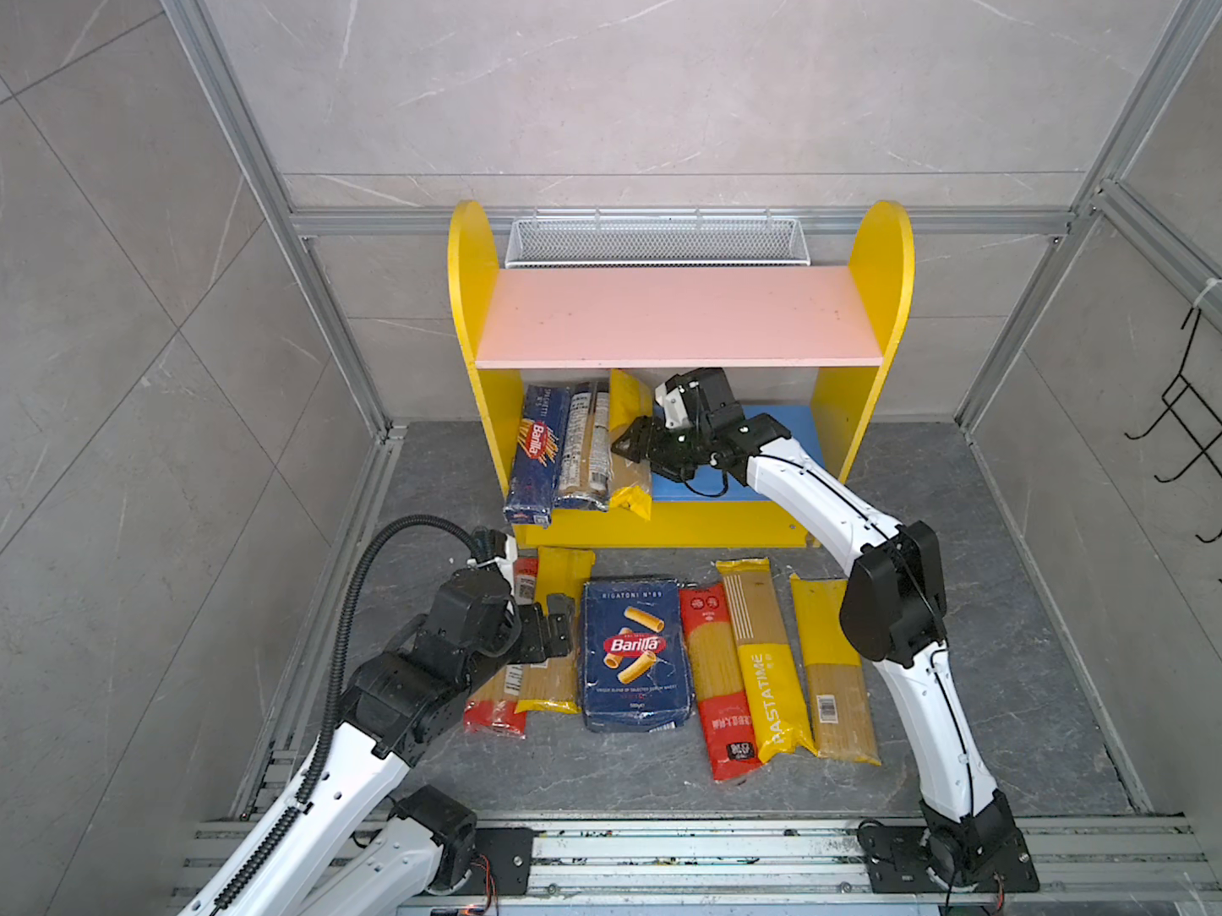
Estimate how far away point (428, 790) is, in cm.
68.8
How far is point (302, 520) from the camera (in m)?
1.012
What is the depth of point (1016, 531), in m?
1.127
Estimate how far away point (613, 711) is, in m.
0.804
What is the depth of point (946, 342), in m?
1.125
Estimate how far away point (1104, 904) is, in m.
0.724
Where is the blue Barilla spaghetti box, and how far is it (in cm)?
(534, 474), 91.4 cm
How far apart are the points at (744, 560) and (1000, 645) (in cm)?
40.3
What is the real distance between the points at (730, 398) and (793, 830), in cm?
55.5
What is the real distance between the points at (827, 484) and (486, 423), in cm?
43.9
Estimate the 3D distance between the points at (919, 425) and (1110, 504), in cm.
38.8
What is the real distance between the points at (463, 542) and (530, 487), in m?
0.280
